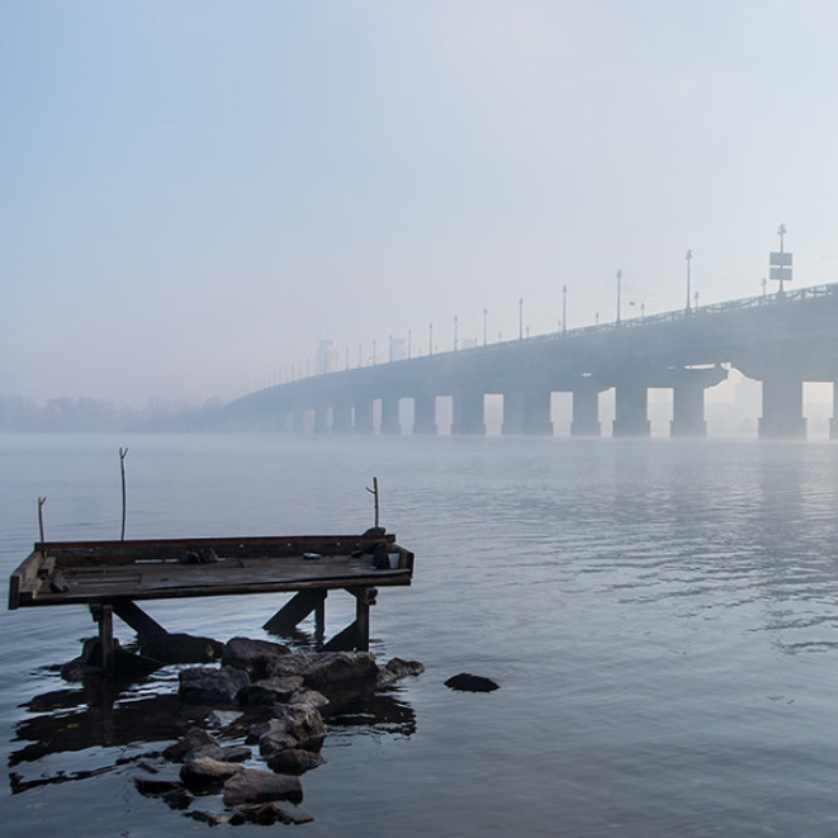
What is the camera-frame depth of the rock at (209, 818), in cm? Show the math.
Edges: (184, 814), (228, 823)
Physical span across the view ≈ 39.4 cm
Span in the image = √((228 − 184)² + (823 − 814)²) = 45 px
Focal length ≈ 1040 px
Depth = focal length × physical span ÷ span in the image = 1040 × 39.4 ÷ 45 = 910.6 cm
